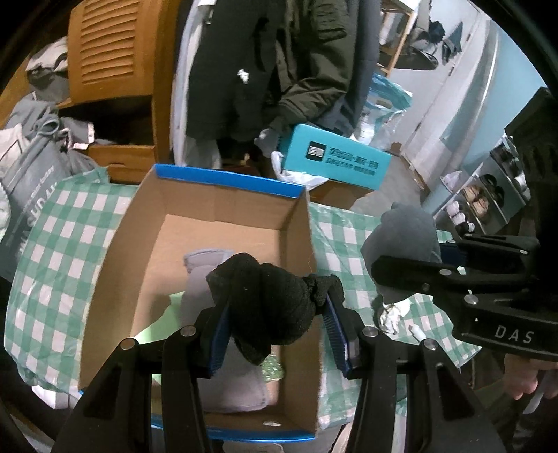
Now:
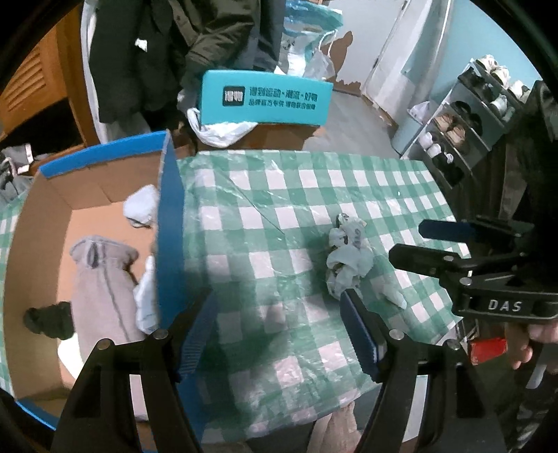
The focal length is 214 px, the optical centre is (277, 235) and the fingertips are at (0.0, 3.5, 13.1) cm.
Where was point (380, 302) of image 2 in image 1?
[409, 338]
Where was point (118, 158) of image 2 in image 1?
[250, 190]
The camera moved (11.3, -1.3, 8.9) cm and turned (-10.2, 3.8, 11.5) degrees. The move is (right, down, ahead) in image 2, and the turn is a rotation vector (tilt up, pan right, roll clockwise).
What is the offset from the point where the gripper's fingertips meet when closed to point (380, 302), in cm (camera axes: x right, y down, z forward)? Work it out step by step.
Match in image 1: (409, 338)
Lens distortion: too large to triangulate
Depth by eye ≈ 28.3 cm
Right of the camera ≈ 15.4 cm
Down from the camera ≈ 10.1 cm
From the fingertips = (right, down, depth) - fingertips = (15.4, 10.1, 28.3) - (0.0, 3.5, 13.1) = (15.4, 6.6, 15.2) cm
Between the fingers? no
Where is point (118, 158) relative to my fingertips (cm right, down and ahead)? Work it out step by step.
Match in image 1: (250, 190)
Lens distortion: too large to triangulate
Depth by eye ≈ 18.7 cm
Right of the camera ≈ -18.6 cm
Down from the camera ≈ -9.1 cm
From the fingertips = (right, down, depth) - fingertips = (-18.6, -9.1, 18.7) - (0.0, 3.5, 13.1) = (-18.6, -12.6, 5.6) cm
Between the fingers? no
